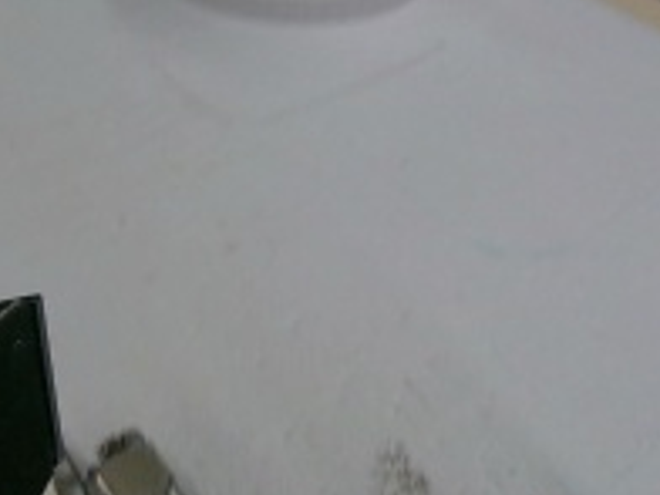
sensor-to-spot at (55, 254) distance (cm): 26.6
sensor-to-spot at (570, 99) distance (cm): 35.6
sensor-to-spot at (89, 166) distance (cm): 30.0
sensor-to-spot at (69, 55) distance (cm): 35.6
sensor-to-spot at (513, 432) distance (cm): 22.6
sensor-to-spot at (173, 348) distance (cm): 24.0
